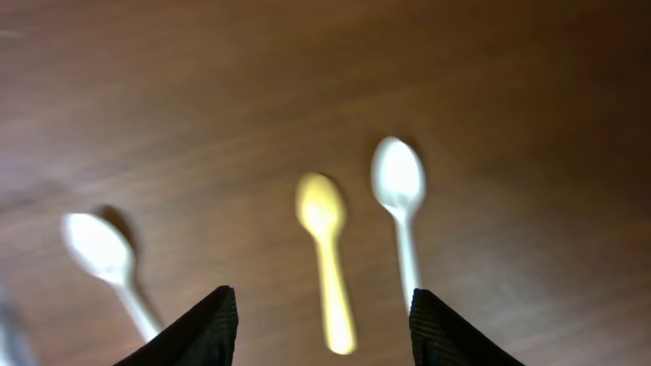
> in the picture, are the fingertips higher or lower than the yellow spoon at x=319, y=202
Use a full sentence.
In the picture, the fingertips appear lower than the yellow spoon at x=319, y=202.
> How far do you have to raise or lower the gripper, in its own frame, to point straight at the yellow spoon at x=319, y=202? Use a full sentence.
The TCP, moving up or down in the tool frame to center on the yellow spoon at x=319, y=202, needs to go 2.2 in down.
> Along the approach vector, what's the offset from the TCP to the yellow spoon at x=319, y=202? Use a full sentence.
Measured along the approach axis, the fingertips are short of the yellow spoon at x=319, y=202 by 6.6 in.
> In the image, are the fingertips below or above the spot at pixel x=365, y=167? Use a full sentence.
In the image, the fingertips are below the spot at pixel x=365, y=167.
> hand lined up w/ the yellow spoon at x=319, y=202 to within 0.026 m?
No.
